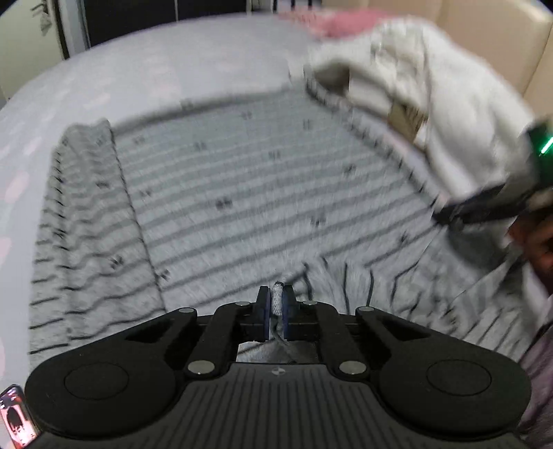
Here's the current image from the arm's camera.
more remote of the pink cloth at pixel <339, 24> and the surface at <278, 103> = the pink cloth at pixel <339, 24>
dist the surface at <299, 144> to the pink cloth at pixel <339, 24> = 710 mm
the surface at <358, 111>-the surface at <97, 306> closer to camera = the surface at <97, 306>
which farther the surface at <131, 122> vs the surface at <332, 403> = the surface at <131, 122>
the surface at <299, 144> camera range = 358 mm
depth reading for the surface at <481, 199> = 200 mm
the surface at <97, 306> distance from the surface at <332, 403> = 234 mm
